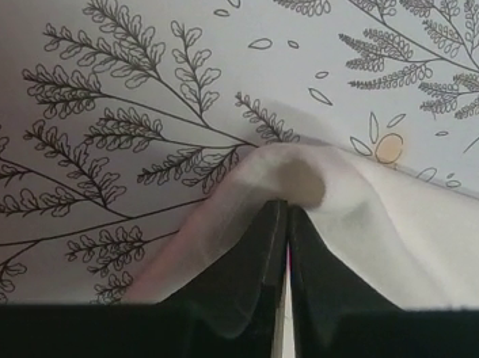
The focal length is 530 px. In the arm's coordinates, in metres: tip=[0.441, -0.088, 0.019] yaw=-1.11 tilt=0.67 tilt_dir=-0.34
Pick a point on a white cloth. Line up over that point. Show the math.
White cloth: at (433, 247)
Going straight down, the gripper lands at: (278, 209)
Error right in the image ≈ 0.061 m
Error up in the image ≈ -0.032 m
Image right, in the arm's axes = (cos(yaw), sin(yaw)) = (cos(-1.11), sin(-1.11)) = (0.445, -0.896)
Image up, in the arm's axes = (-sin(yaw), cos(yaw)) = (0.896, 0.445)
Move = error right × image right + error up × image up = 0.061 × (0.445, -0.896) + (-0.032) × (0.896, 0.445) = (-0.002, -0.069) m
Target = tip + move = (0.441, -0.088) + (-0.002, -0.069) = (0.439, -0.157) m
Distance to move = √((-0.002)² + (-0.069)²) = 0.069 m
Lined up already (within 0.02 m)? 0.069 ≥ 0.02, so no
